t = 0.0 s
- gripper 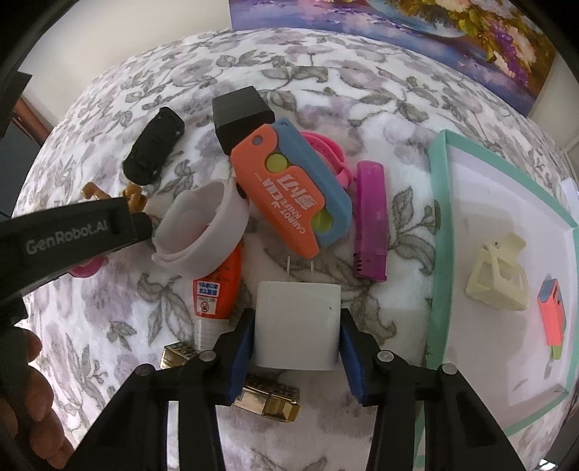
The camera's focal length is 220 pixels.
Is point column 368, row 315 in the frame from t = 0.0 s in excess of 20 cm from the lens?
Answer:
no
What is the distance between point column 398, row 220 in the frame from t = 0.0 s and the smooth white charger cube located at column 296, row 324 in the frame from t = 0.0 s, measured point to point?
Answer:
approximately 9.5 cm
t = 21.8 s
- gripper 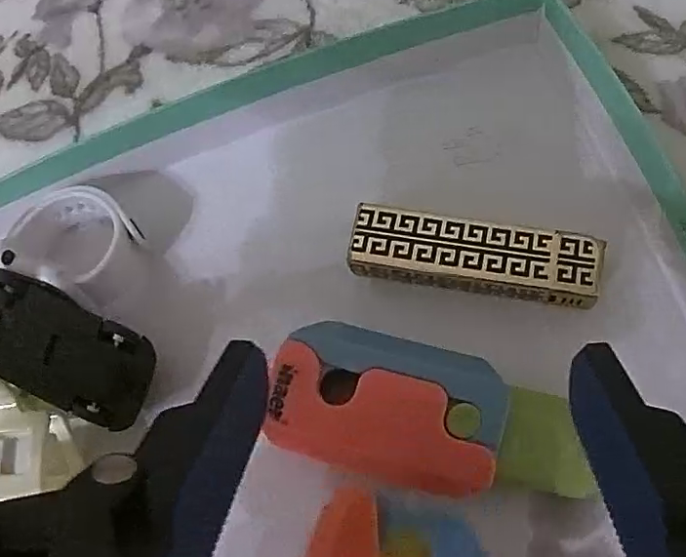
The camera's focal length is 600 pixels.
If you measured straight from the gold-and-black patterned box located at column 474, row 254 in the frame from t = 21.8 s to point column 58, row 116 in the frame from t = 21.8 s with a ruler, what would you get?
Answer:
approximately 19.9 cm
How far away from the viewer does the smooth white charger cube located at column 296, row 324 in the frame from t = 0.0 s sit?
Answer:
approximately 10.3 cm
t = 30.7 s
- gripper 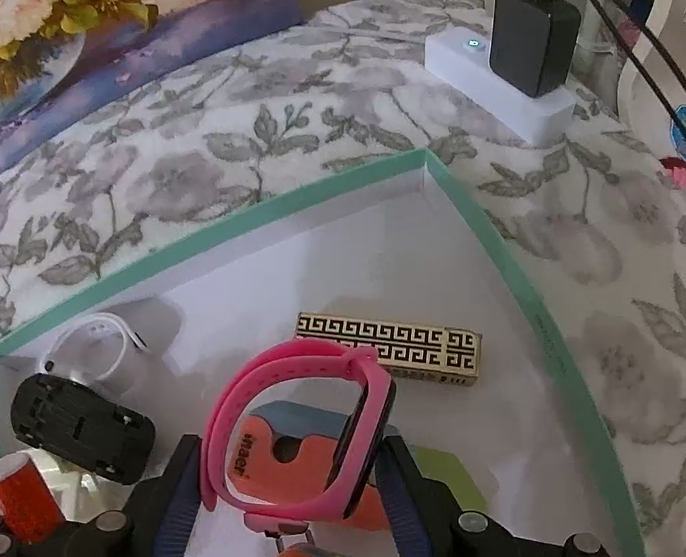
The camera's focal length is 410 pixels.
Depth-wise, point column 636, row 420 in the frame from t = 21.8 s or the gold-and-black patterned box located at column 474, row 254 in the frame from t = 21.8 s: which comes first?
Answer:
point column 636, row 420 in the frame from t = 21.8 s
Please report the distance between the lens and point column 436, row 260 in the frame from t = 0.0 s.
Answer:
approximately 12.3 cm
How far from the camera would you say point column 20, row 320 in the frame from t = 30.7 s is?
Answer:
approximately 21.5 cm
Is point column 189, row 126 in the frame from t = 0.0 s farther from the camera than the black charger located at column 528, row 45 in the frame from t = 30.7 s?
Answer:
no
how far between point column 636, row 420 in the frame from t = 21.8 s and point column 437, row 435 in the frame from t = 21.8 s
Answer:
approximately 8.6 cm
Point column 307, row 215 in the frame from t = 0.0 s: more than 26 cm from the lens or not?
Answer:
no
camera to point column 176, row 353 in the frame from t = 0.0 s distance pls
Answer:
approximately 10.2 cm
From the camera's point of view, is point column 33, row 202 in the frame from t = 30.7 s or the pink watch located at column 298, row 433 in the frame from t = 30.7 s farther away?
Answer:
point column 33, row 202 in the frame from t = 30.7 s
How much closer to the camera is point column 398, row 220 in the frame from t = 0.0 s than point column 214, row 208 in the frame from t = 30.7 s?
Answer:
10.1 cm
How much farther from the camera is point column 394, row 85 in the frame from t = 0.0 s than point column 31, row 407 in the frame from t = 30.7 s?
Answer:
3.2 cm
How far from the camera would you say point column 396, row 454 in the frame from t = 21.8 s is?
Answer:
approximately 16.2 cm
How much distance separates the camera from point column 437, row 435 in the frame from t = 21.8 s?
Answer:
approximately 16.2 cm
